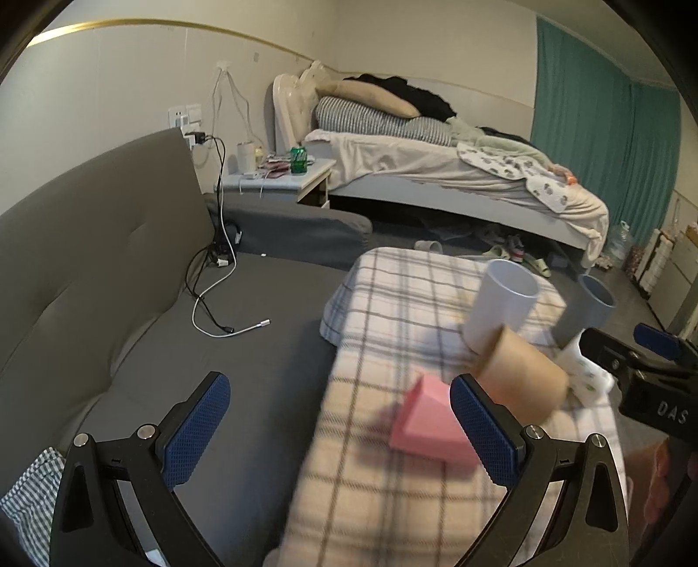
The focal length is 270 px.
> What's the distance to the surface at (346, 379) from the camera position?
0.27 m
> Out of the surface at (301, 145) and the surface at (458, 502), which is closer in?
the surface at (458, 502)
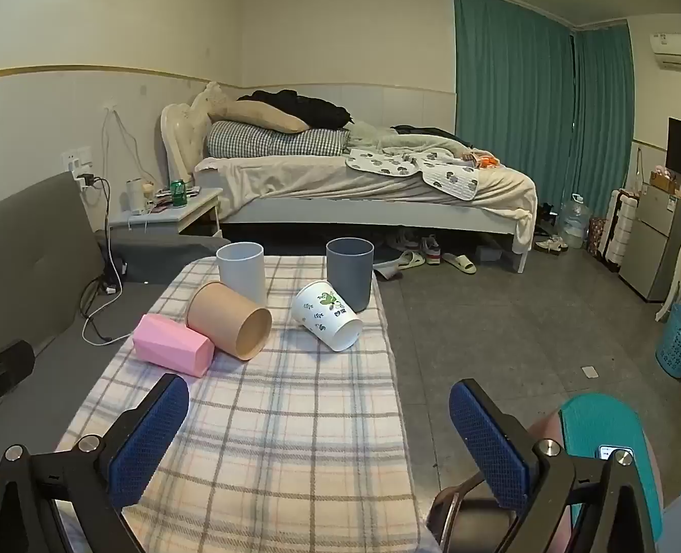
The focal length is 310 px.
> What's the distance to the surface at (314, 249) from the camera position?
1.92 m
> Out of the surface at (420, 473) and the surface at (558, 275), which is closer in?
the surface at (420, 473)
